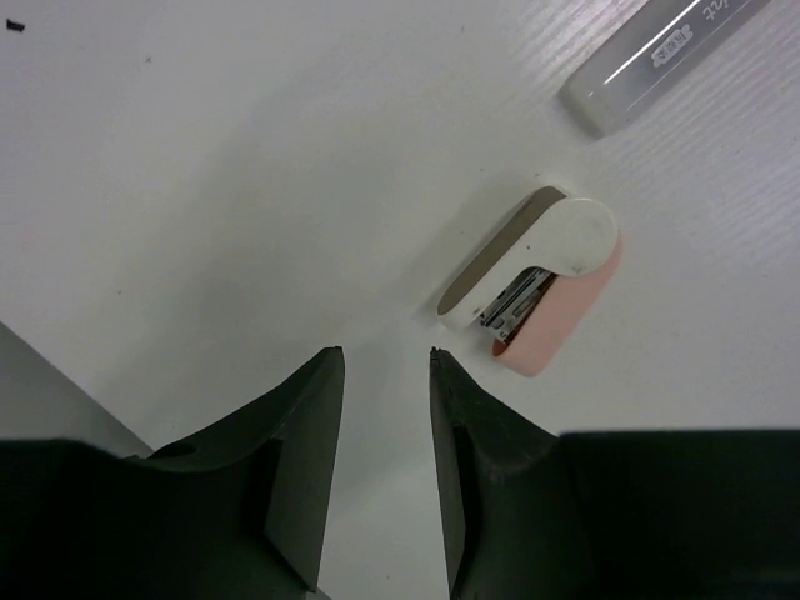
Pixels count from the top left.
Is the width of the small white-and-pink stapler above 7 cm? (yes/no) No
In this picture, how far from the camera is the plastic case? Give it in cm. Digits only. 15.2
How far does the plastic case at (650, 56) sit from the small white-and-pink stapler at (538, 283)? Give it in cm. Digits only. 7.9
